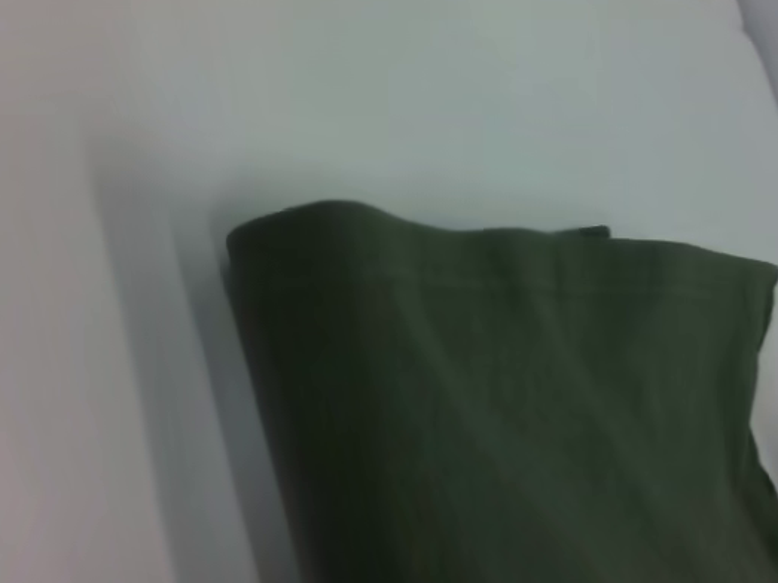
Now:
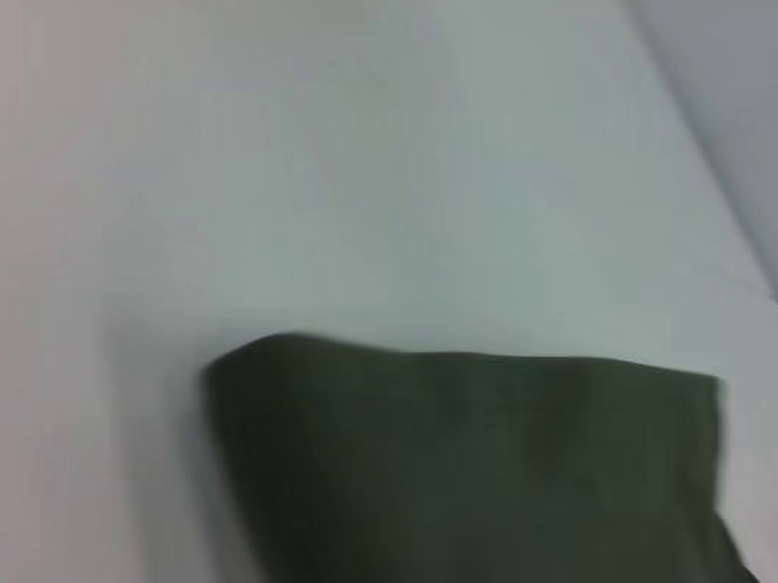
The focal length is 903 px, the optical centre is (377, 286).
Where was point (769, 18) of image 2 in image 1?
out of view
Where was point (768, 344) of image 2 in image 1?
[742, 95]
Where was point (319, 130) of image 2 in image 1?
out of view
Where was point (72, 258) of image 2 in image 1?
out of view
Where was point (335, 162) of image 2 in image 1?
out of view
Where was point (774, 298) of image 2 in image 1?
[759, 44]
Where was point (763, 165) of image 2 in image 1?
out of view
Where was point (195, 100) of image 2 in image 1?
out of view
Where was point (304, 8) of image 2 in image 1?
out of view
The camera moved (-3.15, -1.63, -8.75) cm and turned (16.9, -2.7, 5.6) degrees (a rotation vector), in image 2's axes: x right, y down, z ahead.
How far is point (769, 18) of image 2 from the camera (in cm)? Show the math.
In image 1: out of view, so can't triangulate
Depth ≈ 89.9 cm
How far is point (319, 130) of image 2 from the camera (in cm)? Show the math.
In image 1: out of view, so can't triangulate
Depth ≈ 41.3 cm
